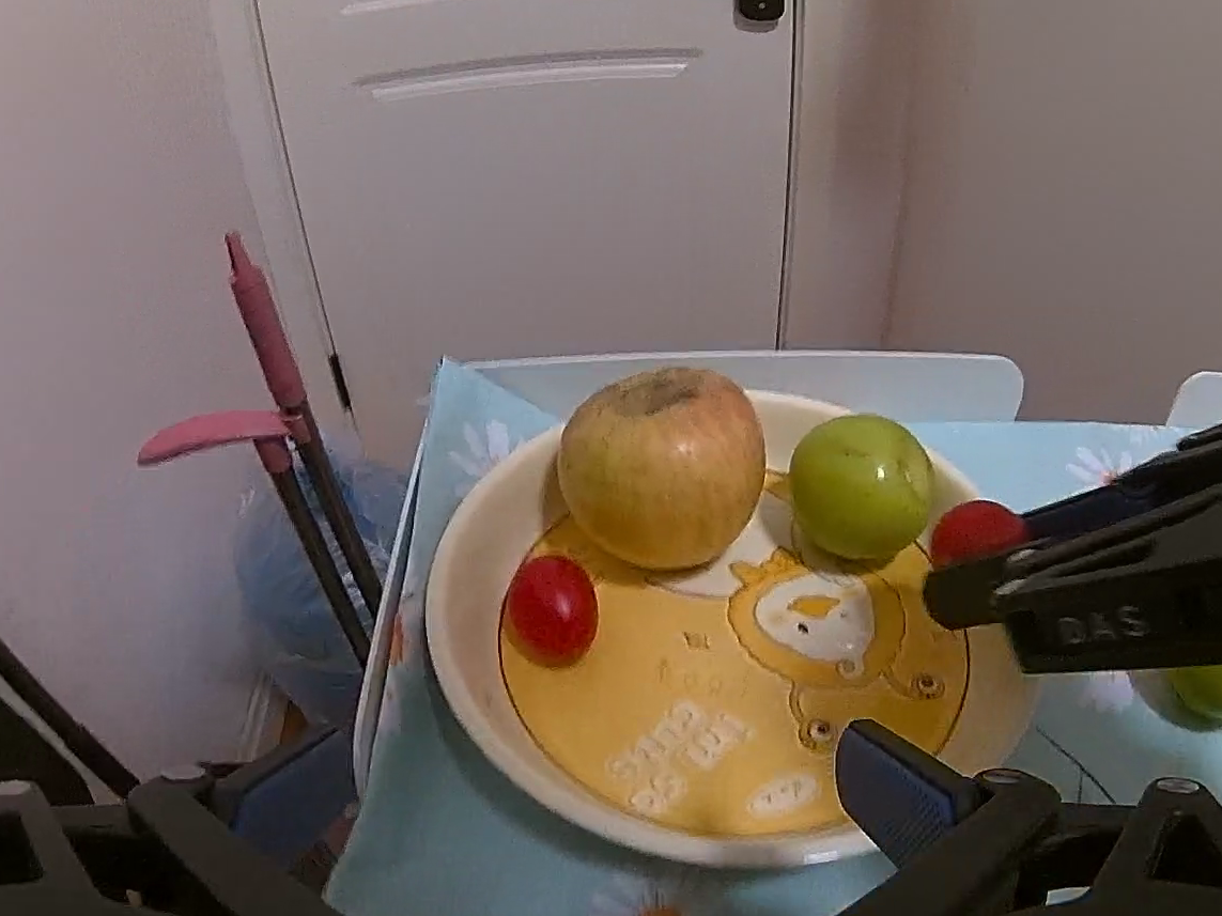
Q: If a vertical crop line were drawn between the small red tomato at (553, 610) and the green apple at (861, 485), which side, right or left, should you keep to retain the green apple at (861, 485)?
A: right
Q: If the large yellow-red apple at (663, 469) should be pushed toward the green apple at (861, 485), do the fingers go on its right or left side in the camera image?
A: left
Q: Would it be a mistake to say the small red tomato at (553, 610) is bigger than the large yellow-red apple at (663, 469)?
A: yes
